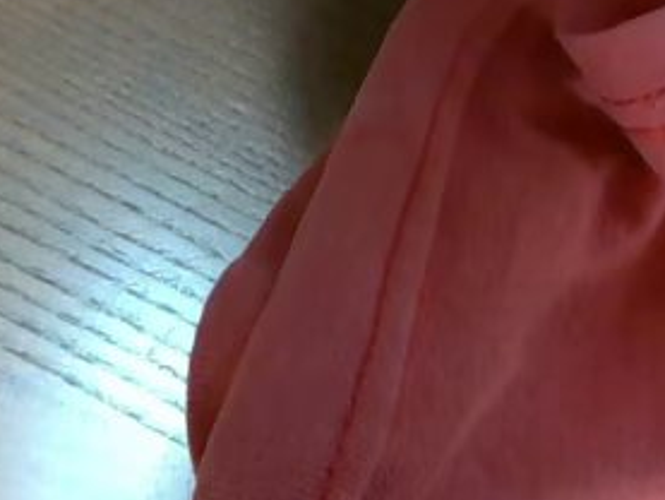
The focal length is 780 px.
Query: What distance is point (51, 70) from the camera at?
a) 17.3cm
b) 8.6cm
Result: a)
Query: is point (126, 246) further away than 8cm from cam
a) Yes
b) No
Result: a)
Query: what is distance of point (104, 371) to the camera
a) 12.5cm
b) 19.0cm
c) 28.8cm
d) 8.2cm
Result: b)
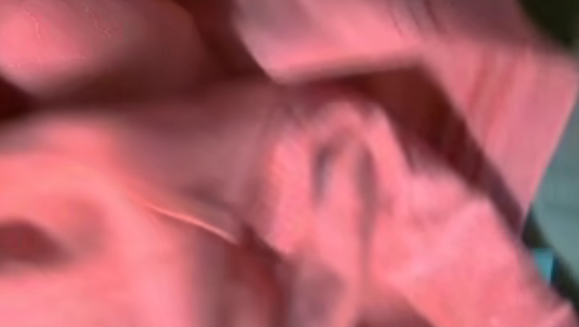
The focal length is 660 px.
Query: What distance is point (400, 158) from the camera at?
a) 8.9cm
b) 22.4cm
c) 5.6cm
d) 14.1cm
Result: d)
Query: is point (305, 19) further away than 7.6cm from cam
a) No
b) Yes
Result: b)
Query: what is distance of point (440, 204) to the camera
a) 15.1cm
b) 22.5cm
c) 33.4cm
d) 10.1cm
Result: a)
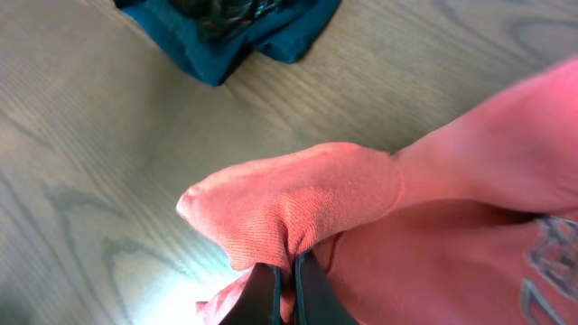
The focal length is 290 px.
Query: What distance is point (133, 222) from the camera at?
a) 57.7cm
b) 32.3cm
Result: b)
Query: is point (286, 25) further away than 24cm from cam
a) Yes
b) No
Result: a)
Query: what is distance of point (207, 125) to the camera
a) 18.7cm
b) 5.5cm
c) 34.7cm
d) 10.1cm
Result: c)
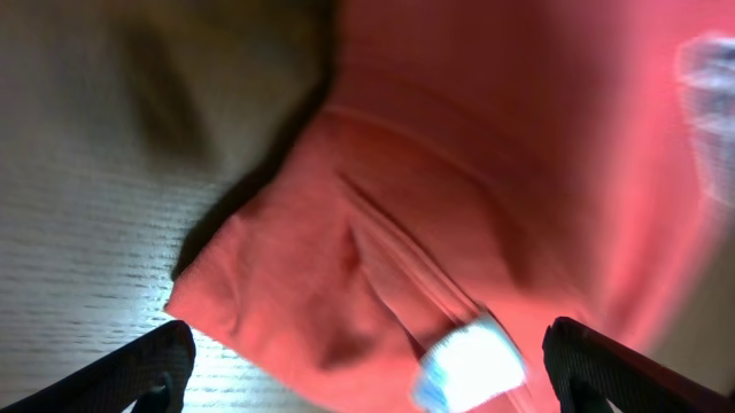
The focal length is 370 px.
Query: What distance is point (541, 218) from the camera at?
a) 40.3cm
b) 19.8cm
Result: b)
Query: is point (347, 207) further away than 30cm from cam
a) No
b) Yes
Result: a)
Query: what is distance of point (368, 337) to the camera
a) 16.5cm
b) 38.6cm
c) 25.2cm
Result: a)
